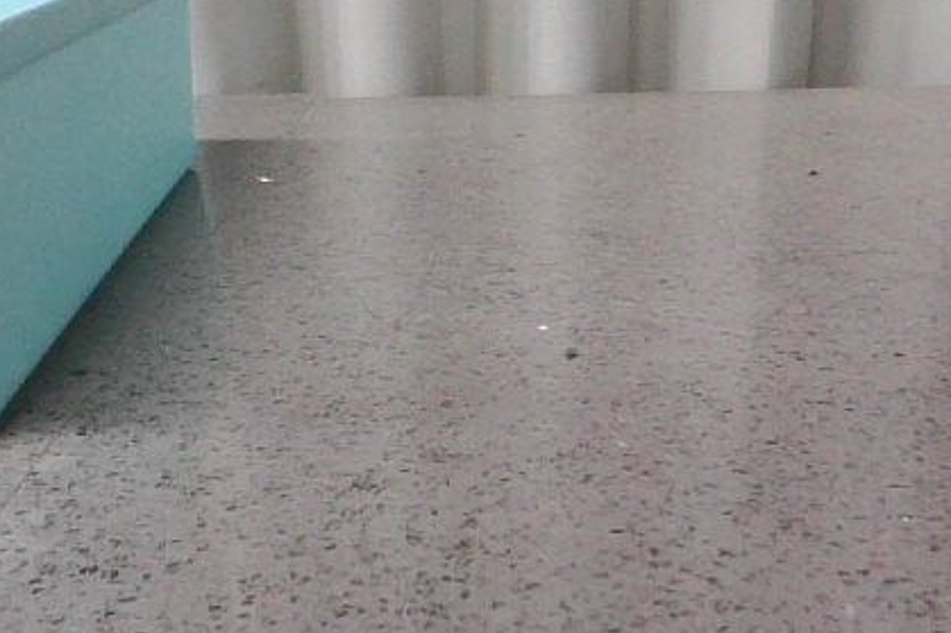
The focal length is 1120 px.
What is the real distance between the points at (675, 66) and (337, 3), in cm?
23.2
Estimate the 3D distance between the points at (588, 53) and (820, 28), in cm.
18.5
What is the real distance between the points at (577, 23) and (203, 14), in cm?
24.1
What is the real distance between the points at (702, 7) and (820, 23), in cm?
10.8
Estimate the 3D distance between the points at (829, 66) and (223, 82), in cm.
42.0
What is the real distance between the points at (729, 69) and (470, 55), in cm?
18.5
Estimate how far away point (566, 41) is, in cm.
71.1
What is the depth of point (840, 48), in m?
0.783
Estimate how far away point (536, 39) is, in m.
0.715
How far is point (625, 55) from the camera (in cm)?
80.0
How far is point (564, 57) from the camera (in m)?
0.713
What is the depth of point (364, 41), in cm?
71.2
